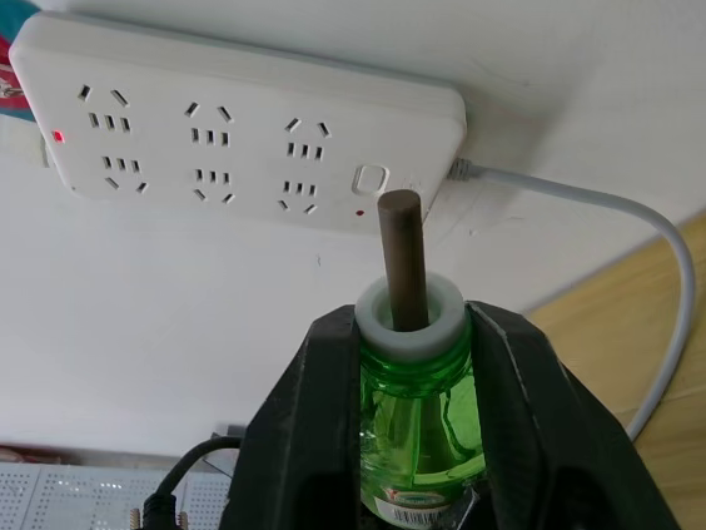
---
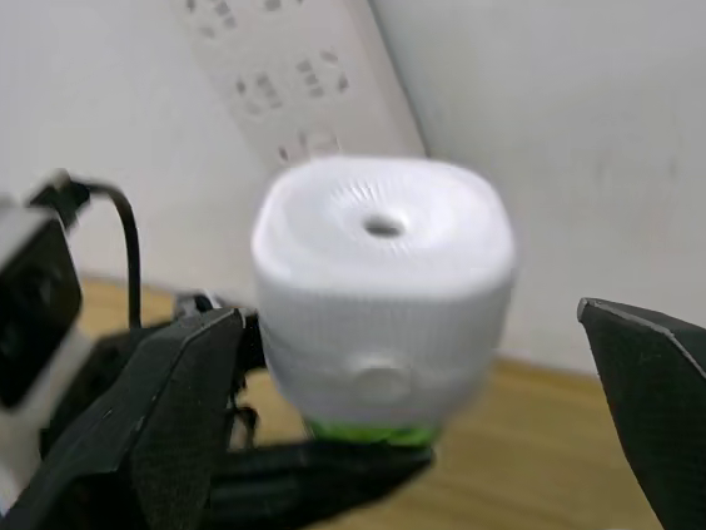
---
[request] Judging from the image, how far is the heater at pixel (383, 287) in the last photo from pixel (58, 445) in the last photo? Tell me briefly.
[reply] Just about 52 mm.
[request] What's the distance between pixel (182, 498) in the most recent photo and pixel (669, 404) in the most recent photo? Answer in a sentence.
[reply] The distance is about 75 mm.
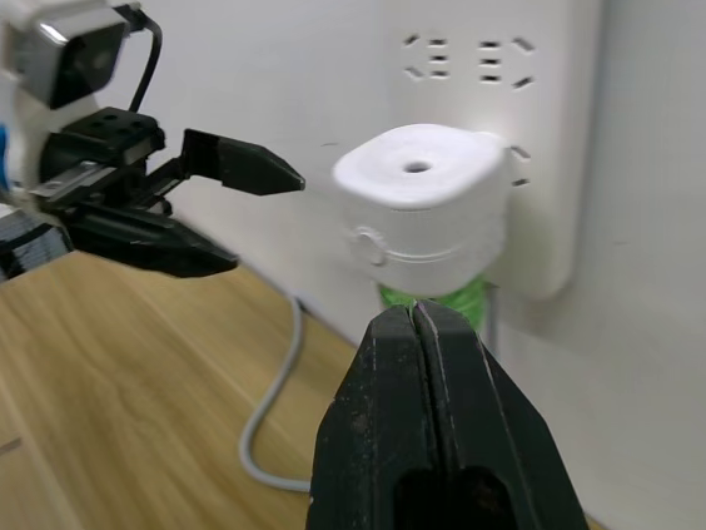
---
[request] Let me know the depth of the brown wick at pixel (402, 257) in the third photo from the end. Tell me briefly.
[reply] Estimated at 83 mm.
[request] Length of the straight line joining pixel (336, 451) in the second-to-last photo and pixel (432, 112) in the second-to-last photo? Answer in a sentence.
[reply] My estimate is 221 mm.
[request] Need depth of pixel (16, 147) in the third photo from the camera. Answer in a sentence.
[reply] Pixel (16, 147) in the third photo sits about 223 mm away.
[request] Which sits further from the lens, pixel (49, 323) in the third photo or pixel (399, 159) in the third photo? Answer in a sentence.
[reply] Pixel (49, 323) in the third photo sits farther back.
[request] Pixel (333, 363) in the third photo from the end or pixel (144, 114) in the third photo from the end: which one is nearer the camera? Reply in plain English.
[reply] Looks like pixel (333, 363) in the third photo from the end.
